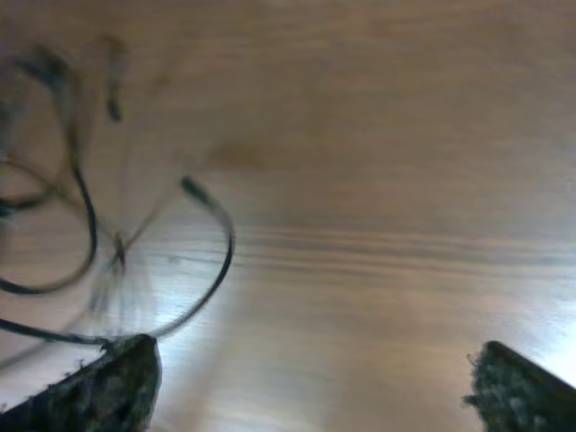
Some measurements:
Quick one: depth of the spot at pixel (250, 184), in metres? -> Roughly 0.317 m from the viewpoint.
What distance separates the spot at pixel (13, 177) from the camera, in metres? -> The depth is 0.418 m.
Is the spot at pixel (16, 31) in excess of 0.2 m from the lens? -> Yes.
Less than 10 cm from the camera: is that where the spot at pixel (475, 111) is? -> No.
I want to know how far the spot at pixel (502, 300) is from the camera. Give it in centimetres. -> It's 26.9 cm away.
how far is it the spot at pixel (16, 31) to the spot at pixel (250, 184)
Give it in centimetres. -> The distance is about 25.0 cm.
